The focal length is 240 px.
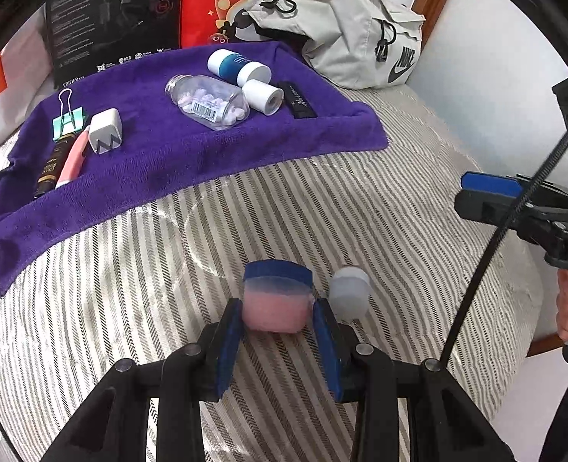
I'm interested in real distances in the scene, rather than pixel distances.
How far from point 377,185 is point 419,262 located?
0.253ft

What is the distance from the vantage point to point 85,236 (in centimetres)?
11.9

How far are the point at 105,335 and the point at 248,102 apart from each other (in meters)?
0.214

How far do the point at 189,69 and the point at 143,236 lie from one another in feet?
0.757

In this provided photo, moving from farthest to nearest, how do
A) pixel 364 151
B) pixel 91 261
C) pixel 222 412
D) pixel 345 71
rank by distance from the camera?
pixel 345 71 → pixel 364 151 → pixel 91 261 → pixel 222 412

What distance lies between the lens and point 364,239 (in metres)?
0.162

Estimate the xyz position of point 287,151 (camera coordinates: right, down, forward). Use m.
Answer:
(0.003, -0.061, 0.173)

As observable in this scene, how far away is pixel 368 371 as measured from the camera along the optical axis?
0.209 feet

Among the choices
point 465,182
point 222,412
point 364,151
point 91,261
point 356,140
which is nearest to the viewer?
point 222,412

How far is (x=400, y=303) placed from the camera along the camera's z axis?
0.462 feet

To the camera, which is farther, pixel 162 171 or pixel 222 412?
pixel 162 171

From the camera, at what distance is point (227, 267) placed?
13.2 centimetres

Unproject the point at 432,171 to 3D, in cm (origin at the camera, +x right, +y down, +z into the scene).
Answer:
(17.9, -7.5, 23.7)

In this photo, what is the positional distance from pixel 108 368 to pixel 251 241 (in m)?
0.118

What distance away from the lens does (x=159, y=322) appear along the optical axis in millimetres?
108

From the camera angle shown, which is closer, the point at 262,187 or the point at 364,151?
the point at 262,187

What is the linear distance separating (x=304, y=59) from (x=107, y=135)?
0.298m

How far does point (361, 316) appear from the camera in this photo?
13.0cm

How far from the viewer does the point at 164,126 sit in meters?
0.175

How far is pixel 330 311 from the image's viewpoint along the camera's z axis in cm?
10.3

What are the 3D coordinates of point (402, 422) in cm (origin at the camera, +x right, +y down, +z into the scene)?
(7.8, 12.2, 9.9)

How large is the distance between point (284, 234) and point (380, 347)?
0.312ft

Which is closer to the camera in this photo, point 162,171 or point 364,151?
point 162,171
